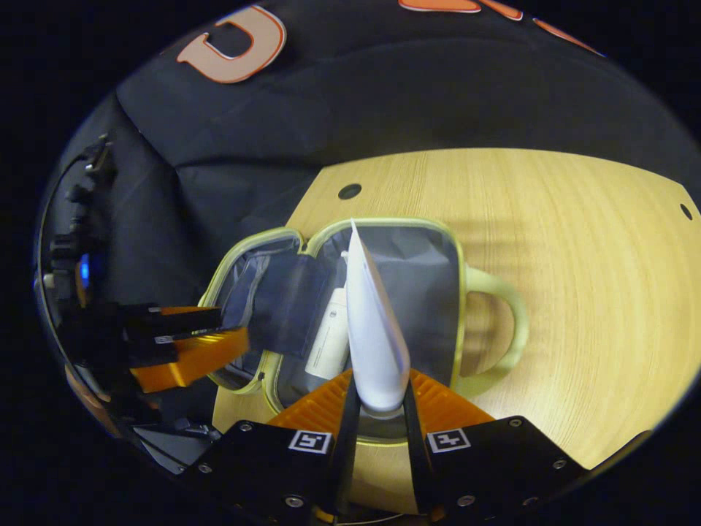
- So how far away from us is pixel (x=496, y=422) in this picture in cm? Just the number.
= 5.7
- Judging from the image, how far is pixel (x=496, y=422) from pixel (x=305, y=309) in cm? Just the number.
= 27.5
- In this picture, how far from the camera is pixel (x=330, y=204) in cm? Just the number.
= 51.1
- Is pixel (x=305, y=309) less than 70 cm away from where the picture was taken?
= yes
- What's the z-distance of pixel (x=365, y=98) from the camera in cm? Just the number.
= 32.6
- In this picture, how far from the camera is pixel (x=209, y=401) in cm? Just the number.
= 77.0
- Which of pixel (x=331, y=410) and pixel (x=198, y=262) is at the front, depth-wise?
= pixel (x=331, y=410)
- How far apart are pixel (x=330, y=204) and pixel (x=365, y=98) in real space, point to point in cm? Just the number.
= 27.3
